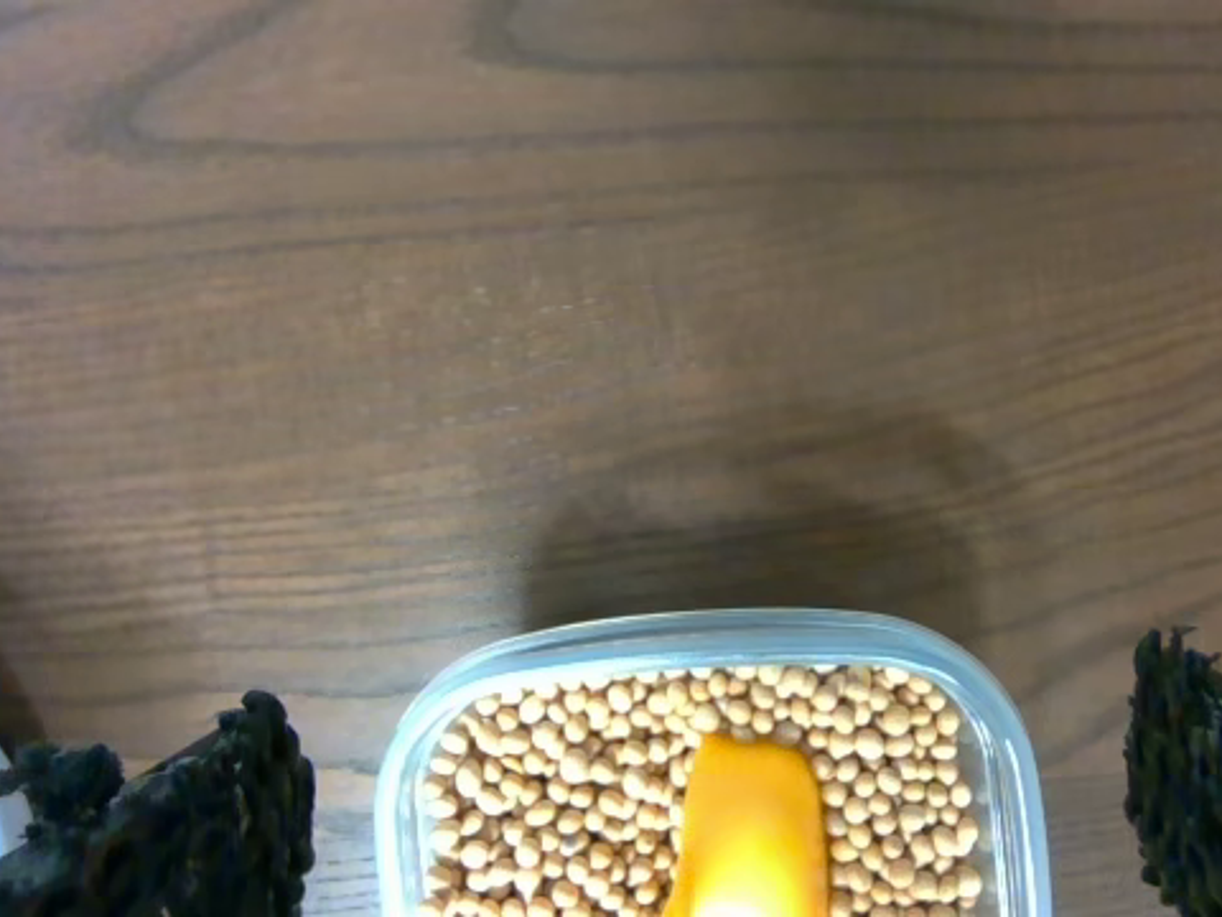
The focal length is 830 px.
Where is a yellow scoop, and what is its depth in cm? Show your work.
Pixel: (754, 874)
Endpoints: (683, 826), (821, 826)
Size in pixels = 821 - 683 = 138 px
True size ≈ 3.3 cm
Distance = focal length * true size / size in pixels = 830 * 3.3 / 138 = 19.8 cm
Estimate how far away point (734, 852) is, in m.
0.187
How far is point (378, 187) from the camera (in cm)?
27.0
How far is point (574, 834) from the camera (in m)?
0.212
